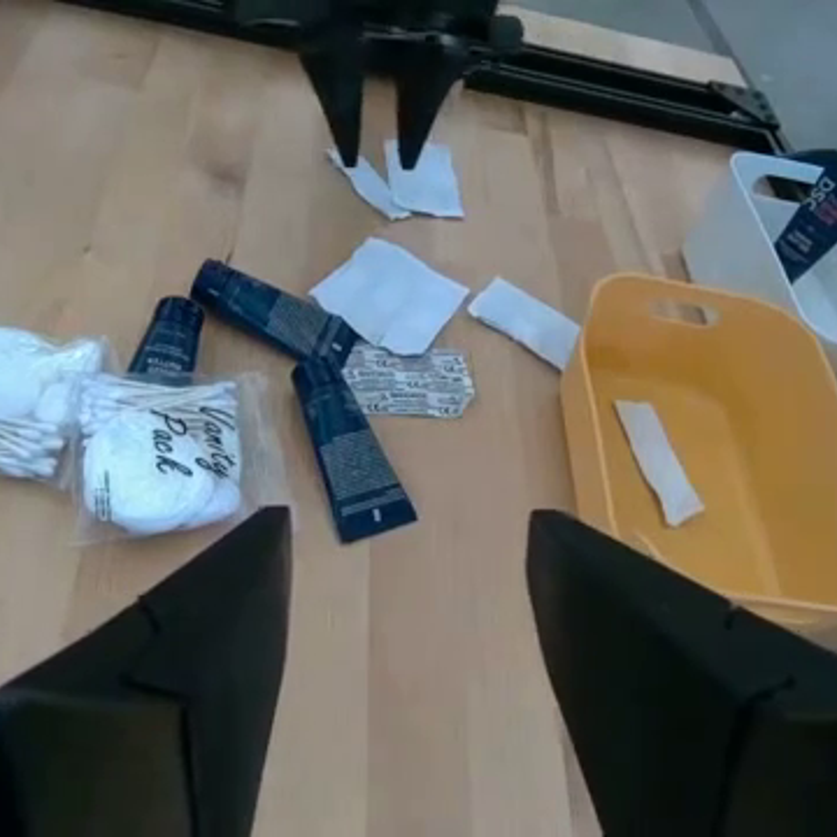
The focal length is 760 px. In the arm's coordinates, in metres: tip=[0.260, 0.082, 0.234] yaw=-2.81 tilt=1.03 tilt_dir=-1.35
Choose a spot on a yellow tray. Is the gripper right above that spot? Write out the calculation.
Yellow tray: at (782, 547)
Going straight down, the gripper lands at: (263, 834)
Error right in the image ≈ 0.287 m
Error up in the image ≈ 0.152 m
Image right, in the arm's axes = (cos(yaw), sin(yaw)) = (cos(-2.81), sin(-2.81)) = (-0.946, -0.326)
Image up, in the arm's axes = (-sin(yaw), cos(yaw)) = (0.326, -0.946)
Move = error right * image right + error up * image up = 0.287 * (-0.946, -0.326) + 0.152 * (0.326, -0.946) = (-0.222, -0.237) m
Goal = tip + move = (0.260, 0.082) + (-0.222, -0.237) = (0.038, -0.155) m
Distance to move = sqrt((-0.222)^2 + (-0.237)^2) = 0.325 m
Lined up (within 0.02 m)? 0.325 >= 0.02, so no
